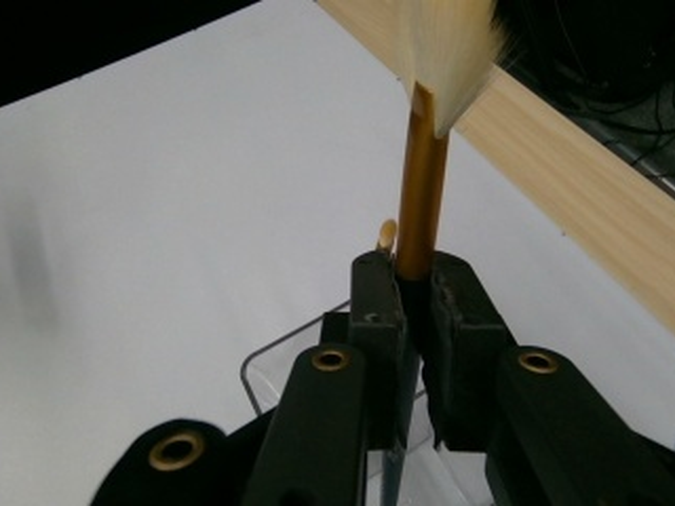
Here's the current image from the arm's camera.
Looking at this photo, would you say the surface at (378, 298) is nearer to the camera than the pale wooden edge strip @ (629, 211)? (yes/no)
yes
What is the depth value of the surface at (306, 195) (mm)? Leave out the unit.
348
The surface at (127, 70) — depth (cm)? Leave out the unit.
47.2
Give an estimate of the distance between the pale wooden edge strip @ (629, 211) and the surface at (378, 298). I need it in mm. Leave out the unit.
323
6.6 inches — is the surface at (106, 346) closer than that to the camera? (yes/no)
no
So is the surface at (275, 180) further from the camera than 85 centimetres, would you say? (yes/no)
no
